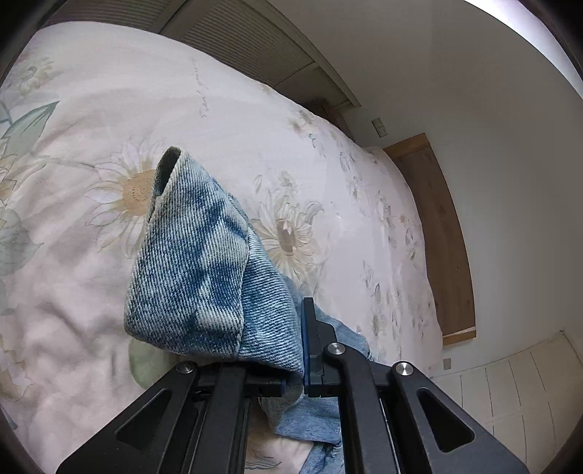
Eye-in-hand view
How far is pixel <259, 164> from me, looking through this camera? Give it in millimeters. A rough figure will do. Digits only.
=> 312
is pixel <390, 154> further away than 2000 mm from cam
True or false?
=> false
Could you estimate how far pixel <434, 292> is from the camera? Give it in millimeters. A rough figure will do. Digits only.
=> 1690
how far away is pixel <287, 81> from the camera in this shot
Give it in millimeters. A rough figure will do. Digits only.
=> 1115
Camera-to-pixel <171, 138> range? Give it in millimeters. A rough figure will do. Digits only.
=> 192
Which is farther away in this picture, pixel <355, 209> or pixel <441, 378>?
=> pixel <441, 378>
